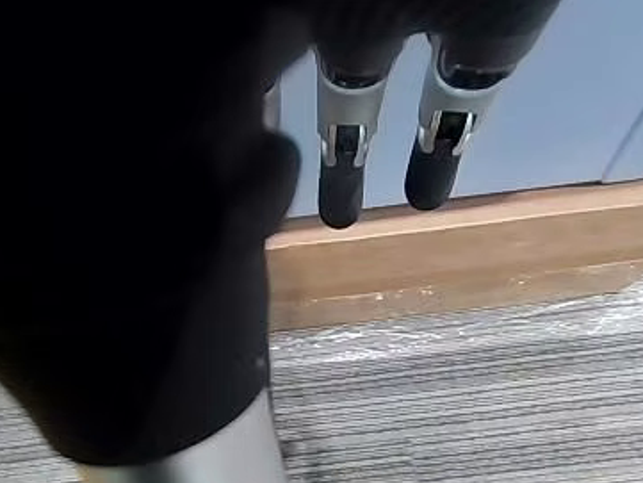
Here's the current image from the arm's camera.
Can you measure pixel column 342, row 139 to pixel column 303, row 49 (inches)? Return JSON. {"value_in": 4.4}
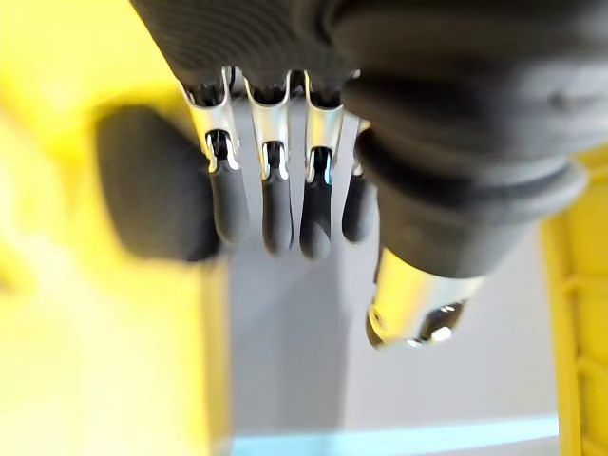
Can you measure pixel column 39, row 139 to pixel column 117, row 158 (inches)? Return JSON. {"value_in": 1.8}
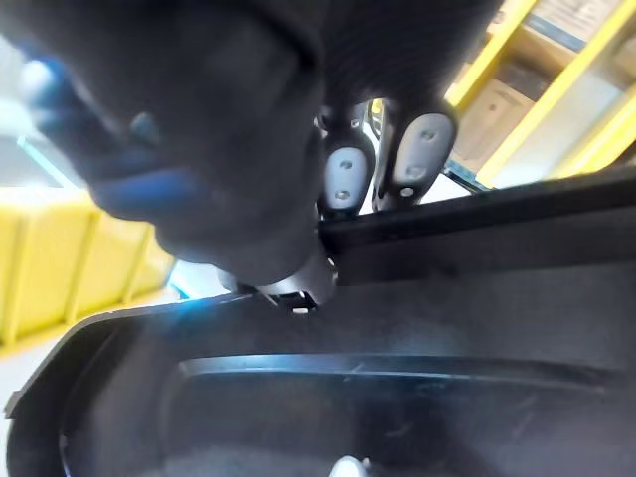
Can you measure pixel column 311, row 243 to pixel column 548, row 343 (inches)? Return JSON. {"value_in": 5.8}
